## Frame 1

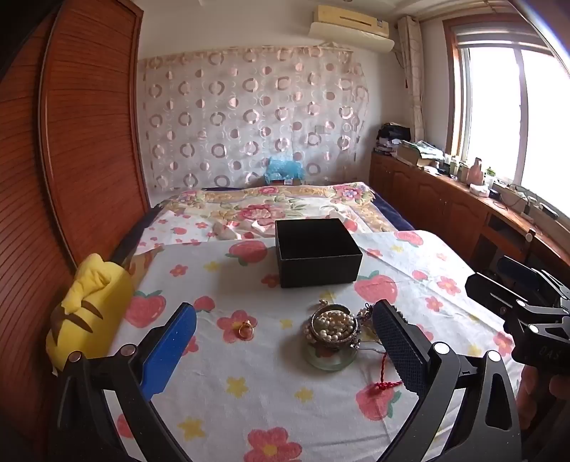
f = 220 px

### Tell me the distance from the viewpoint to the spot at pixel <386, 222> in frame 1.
114 cm

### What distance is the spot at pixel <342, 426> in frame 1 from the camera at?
16 cm

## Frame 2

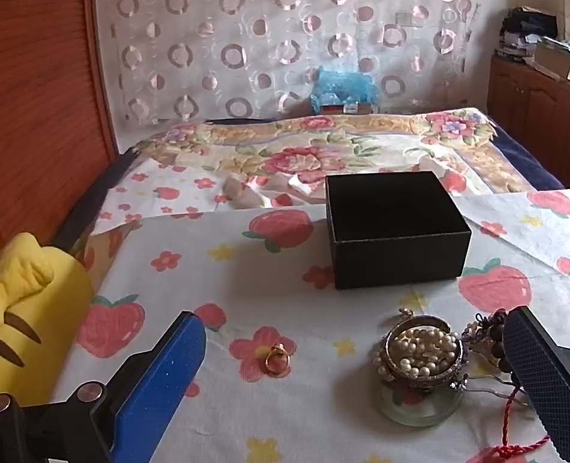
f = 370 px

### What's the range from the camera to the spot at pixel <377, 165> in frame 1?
209 cm

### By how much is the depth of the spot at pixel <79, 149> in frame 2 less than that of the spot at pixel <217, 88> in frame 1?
55 cm

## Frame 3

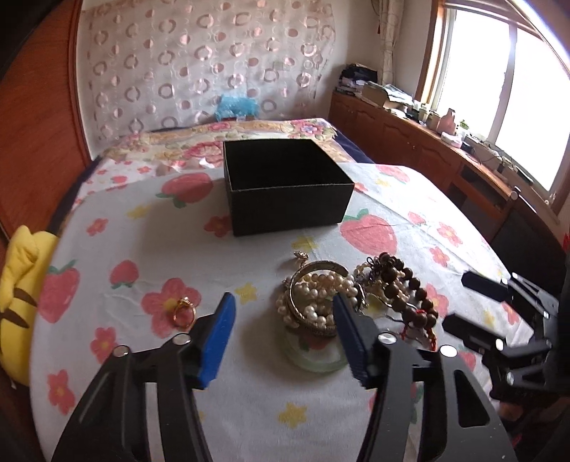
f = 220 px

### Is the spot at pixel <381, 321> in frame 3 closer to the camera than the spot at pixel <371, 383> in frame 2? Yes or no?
Yes

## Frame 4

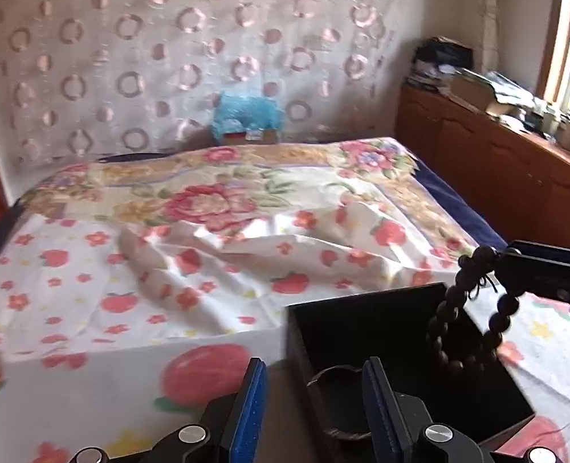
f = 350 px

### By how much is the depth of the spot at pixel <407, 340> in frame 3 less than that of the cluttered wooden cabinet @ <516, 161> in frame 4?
114 cm

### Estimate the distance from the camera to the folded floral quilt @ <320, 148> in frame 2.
131 cm

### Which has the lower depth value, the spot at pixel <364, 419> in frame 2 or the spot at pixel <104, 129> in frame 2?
The spot at pixel <364, 419> in frame 2

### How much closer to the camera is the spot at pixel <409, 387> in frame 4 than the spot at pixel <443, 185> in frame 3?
86 cm

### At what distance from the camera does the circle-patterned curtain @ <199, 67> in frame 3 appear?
131 cm

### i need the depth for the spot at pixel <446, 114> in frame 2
141 cm

